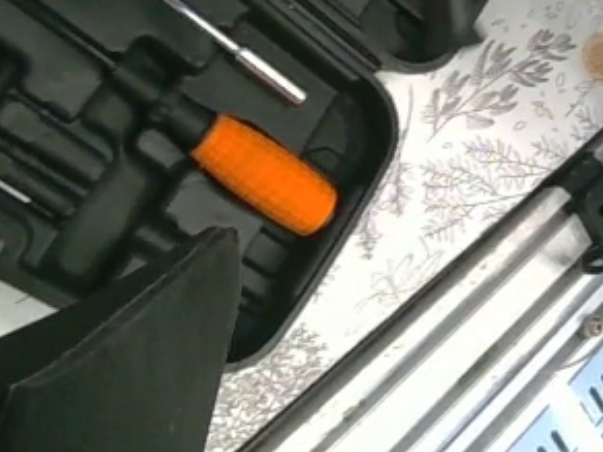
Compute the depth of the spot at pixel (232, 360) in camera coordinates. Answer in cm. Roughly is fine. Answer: 33 centimeters, roughly.
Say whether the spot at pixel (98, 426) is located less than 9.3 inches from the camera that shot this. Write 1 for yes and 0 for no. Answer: 1
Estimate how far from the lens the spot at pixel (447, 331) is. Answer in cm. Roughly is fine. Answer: That's 40 centimeters.
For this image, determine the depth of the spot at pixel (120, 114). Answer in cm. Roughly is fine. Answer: The camera is 32 centimeters from the spot at pixel (120, 114).
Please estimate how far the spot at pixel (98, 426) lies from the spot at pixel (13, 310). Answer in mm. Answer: Roughly 247 millimeters in a straight line.
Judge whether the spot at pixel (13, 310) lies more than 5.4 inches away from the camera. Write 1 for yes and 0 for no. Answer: 1
